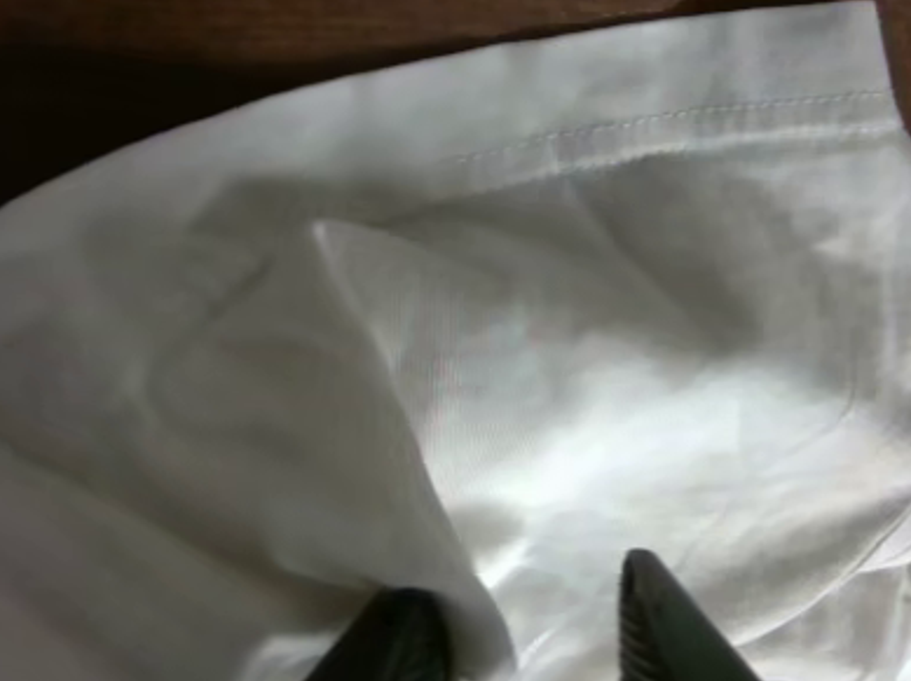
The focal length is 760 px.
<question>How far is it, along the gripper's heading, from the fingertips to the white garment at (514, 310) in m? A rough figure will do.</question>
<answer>0.03 metres.</answer>
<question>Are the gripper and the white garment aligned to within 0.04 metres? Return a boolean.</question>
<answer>True</answer>
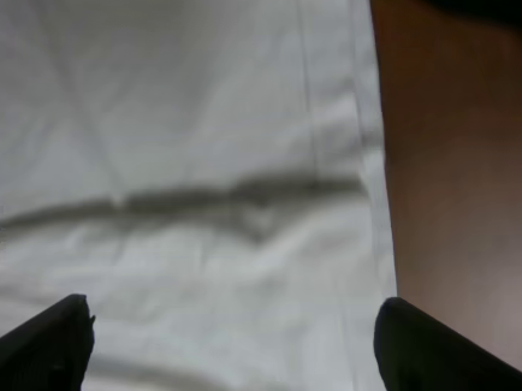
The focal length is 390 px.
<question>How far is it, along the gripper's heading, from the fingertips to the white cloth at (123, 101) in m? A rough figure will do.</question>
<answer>0.16 metres.</answer>
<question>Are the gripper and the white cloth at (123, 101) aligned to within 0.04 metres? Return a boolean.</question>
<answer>False</answer>
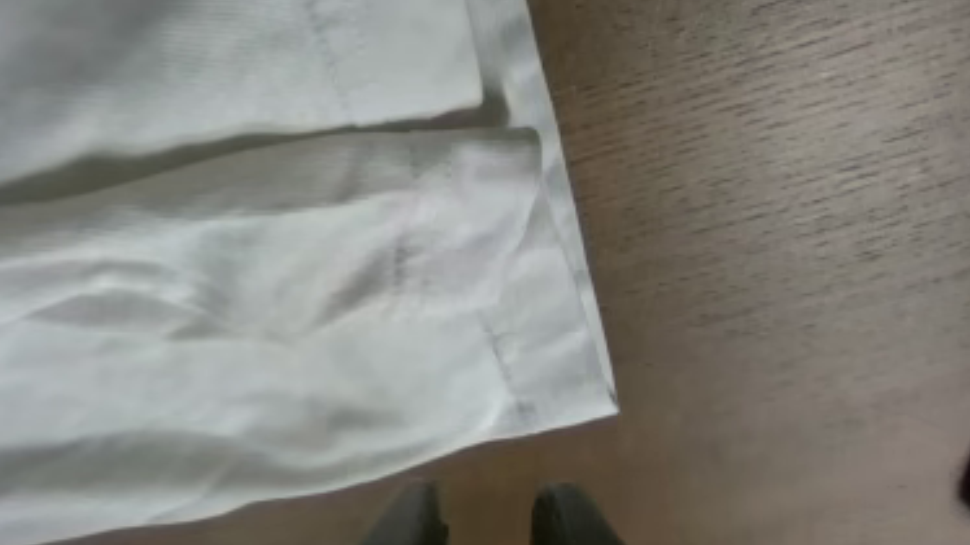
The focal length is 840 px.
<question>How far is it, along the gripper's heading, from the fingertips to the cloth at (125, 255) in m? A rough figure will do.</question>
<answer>0.10 metres.</answer>
